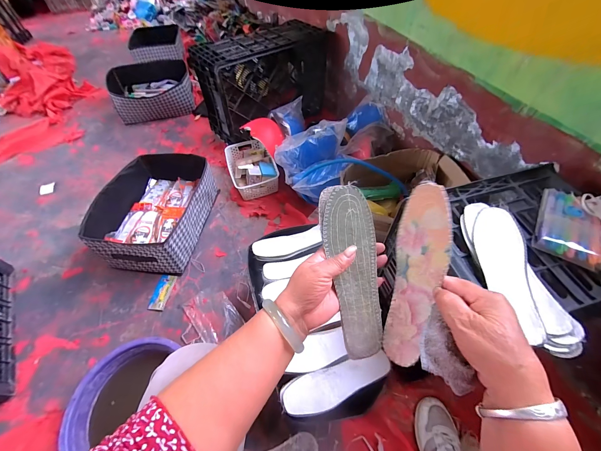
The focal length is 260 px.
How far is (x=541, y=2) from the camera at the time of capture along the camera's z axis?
0.56 meters

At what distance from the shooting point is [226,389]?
261mm

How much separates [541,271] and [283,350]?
1.378 feet

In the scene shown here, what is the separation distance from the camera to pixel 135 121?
1.45 m

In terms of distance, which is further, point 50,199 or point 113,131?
point 113,131

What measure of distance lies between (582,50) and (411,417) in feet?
3.00

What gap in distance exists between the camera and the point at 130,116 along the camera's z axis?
1.42 meters

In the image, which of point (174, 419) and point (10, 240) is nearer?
point (174, 419)

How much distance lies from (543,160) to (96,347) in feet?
4.36

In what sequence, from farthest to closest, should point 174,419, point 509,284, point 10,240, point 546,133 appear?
point 10,240 → point 546,133 → point 509,284 → point 174,419

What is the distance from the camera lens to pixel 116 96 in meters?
1.34

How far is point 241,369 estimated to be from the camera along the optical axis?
0.27m

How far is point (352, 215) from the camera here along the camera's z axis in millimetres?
348

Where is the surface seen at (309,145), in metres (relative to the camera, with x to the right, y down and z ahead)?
(0.030, -0.283, 0.922)

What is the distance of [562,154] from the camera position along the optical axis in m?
0.59

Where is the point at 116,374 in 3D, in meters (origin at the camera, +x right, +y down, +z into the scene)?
(-0.484, 0.391, 0.685)

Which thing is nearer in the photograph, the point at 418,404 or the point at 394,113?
the point at 418,404

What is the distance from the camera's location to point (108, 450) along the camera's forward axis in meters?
0.23

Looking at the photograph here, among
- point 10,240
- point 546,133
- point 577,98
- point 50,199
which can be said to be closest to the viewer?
point 577,98

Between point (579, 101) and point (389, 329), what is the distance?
2.088ft

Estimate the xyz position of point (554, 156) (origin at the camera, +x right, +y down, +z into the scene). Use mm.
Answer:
(589, -159, 604)

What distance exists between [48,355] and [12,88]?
171.0 cm

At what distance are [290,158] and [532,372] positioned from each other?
2.750 ft
